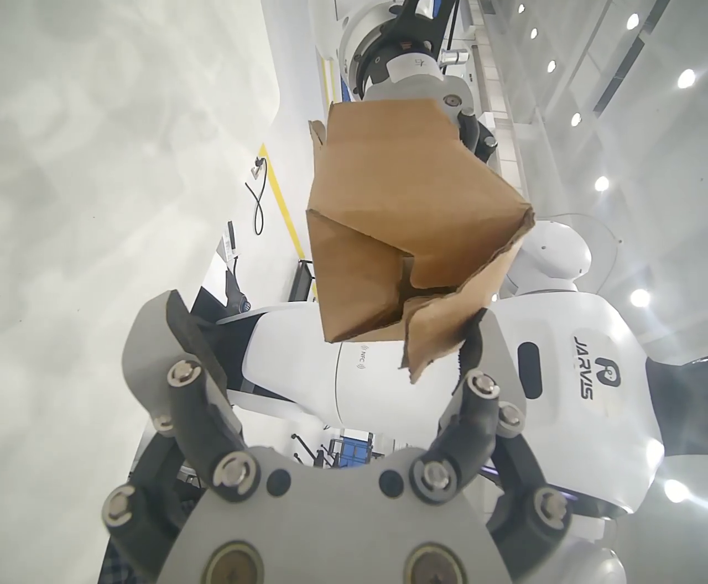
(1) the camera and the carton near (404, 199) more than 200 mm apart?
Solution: no
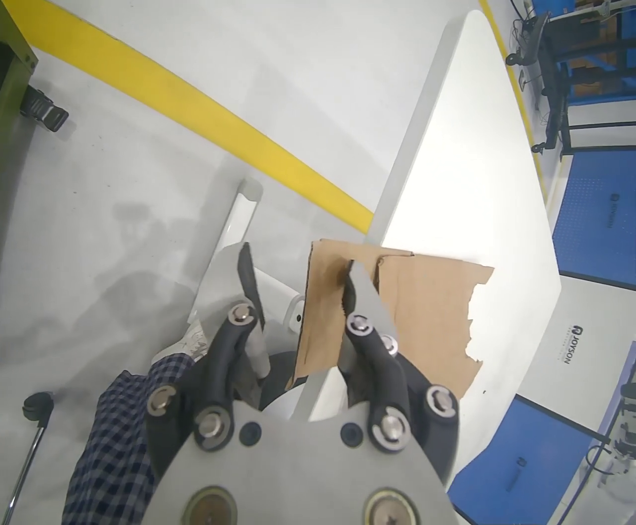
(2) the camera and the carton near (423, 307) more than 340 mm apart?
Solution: no
